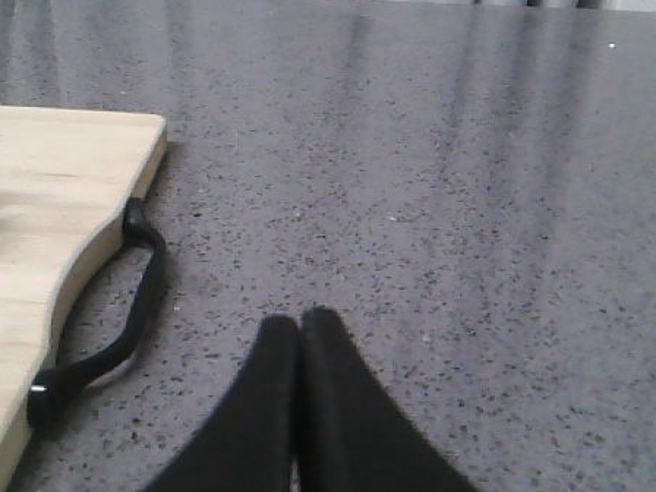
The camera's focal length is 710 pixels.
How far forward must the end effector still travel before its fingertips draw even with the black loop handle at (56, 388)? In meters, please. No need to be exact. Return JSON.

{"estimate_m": 0.07}

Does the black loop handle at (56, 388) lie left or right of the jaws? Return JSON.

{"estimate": "left"}

